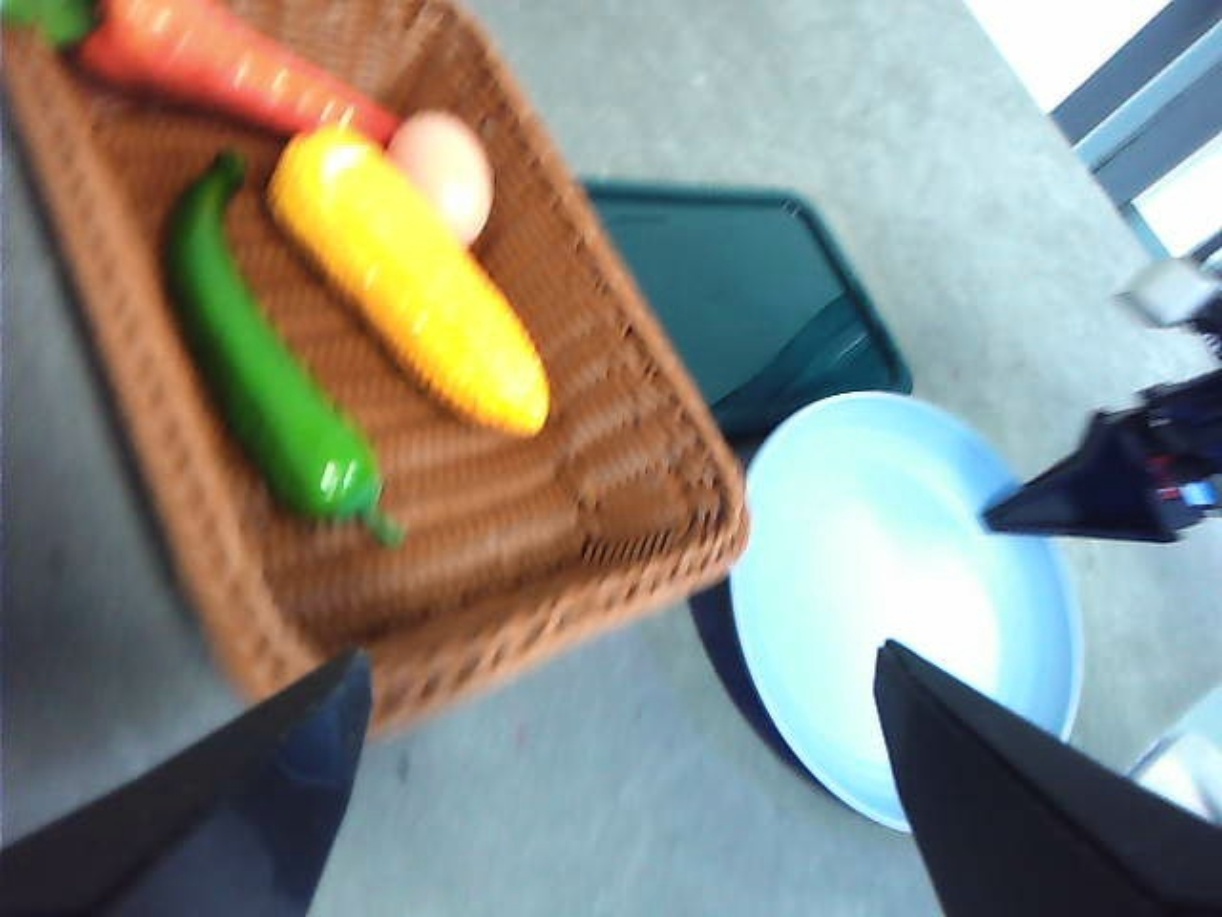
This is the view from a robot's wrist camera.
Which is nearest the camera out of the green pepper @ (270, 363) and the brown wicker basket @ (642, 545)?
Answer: green pepper
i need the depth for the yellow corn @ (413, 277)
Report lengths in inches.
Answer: 12.5
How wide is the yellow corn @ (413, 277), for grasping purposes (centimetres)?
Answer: 4.7
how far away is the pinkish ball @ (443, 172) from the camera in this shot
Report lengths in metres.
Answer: 0.361
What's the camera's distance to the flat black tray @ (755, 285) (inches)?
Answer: 20.5
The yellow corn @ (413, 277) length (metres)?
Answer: 0.139
